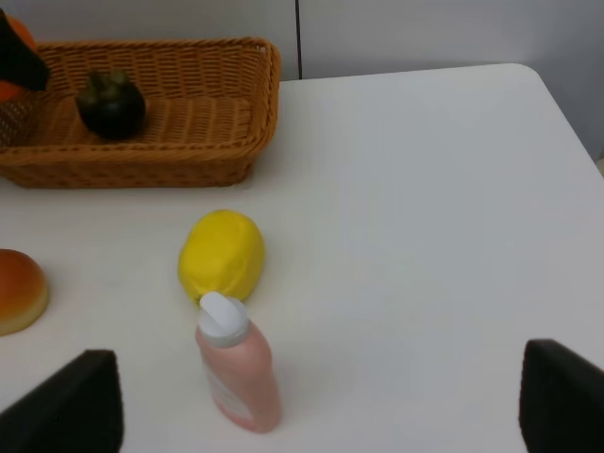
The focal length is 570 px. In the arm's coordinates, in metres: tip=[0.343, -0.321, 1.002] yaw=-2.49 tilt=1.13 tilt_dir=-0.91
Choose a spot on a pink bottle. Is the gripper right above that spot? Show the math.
Pink bottle: at (235, 367)
Going straight down, the gripper lands: below the image
Gap right in the image ≈ -0.039 m
Gap up in the image ≈ 0.105 m
Image right, in the arm's axes = (cos(yaw), sin(yaw)) = (cos(-2.49), sin(-2.49)) = (-0.795, -0.606)
Image up, in the arm's axes = (-sin(yaw), cos(yaw)) = (0.606, -0.795)
Move = gap right × image right + gap up × image up = -0.039 × (-0.795, -0.606) + 0.105 × (0.606, -0.795) = (0.095, -0.060) m
Target = tip + move = (0.343, -0.321) + (0.095, -0.060) = (0.438, -0.381) m
Length of the move = √(0.095² + (-0.060)²) = 0.112 m
Lined up (within 0.02 m)? 0.112 ≥ 0.02, so no
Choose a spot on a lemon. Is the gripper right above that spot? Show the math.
Lemon: at (221, 255)
Going straight down, the gripper lands: below the image
Gap right in the image ≈ -0.060 m
Gap up in the image ≈ 0.220 m
Image right, in the arm's axes = (cos(yaw), sin(yaw)) = (cos(-2.49), sin(-2.49)) = (-0.795, -0.606)
Image up, in the arm's axes = (-sin(yaw), cos(yaw)) = (0.606, -0.795)
Move = gap right × image right + gap up × image up = -0.060 × (-0.795, -0.606) + 0.220 × (0.606, -0.795) = (0.181, -0.139) m
Target = tip + move = (0.343, -0.321) + (0.181, -0.139) = (0.524, -0.460) m
Length of the move = √(0.181² + (-0.139)²) = 0.228 m
Lined up (within 0.02 m)? 0.228 ≥ 0.02, so no
